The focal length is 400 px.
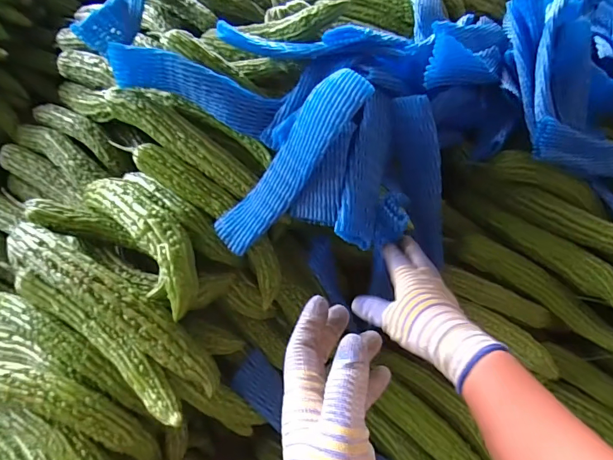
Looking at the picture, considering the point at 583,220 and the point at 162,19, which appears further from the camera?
the point at 162,19

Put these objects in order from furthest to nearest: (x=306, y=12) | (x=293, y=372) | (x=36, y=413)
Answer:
1. (x=306, y=12)
2. (x=36, y=413)
3. (x=293, y=372)

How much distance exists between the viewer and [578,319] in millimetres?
544

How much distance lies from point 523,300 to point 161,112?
0.55 meters

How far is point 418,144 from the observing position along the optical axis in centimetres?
51.3

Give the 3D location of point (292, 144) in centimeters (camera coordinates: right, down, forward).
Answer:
(-1.5, -9.6, 45.3)

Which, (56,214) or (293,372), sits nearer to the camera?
(293,372)

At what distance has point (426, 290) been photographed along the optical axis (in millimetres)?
383

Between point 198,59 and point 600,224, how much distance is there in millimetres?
557

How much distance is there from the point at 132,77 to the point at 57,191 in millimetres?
272

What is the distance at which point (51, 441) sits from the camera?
440 mm

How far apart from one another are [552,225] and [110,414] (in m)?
0.61

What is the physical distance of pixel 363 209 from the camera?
45.4 cm

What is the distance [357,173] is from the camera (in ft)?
1.51

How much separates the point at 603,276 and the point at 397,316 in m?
0.33

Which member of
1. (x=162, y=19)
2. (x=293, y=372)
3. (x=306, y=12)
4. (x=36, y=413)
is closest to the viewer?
(x=293, y=372)

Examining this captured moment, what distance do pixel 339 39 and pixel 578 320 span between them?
1.577 ft

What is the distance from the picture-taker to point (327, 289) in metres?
0.51

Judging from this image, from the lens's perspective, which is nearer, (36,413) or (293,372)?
(293,372)

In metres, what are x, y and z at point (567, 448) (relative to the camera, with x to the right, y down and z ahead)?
(0.161, 0.135, 0.249)

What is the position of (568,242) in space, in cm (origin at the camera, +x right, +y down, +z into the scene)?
(36.0, 1.7, 55.4)

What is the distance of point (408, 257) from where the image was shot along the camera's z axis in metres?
0.44

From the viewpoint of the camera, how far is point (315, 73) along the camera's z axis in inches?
19.88
